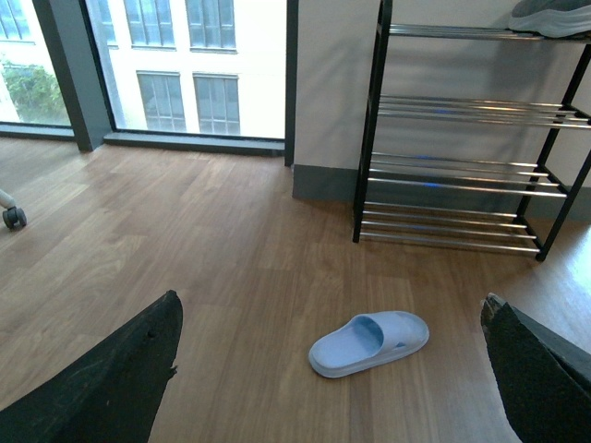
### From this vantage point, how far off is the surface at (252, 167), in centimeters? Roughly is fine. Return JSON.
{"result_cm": 144}

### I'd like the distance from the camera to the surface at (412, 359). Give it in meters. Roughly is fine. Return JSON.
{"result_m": 0.68}

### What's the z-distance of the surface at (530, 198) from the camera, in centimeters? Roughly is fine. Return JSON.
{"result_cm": 111}

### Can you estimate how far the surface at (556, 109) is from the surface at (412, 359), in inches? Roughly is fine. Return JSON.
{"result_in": 30}

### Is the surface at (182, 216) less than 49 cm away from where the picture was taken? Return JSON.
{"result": false}

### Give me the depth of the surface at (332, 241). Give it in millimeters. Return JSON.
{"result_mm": 1005}

